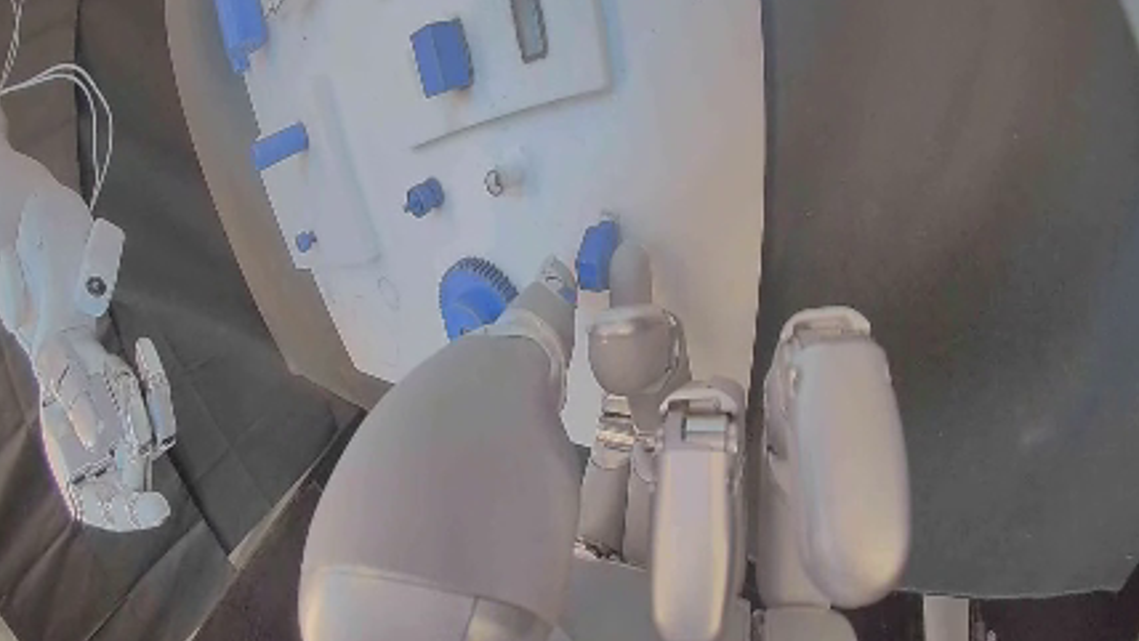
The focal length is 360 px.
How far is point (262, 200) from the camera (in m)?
0.331
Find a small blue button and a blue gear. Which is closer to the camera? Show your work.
Small blue button: pixel (440, 51), depth ≈ 11.4 cm
Blue gear: pixel (472, 293), depth ≈ 18.7 cm
Comparison: 11.4 < 18.7
Answer: small blue button
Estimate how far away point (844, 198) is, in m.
0.099
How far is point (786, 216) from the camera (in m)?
0.113
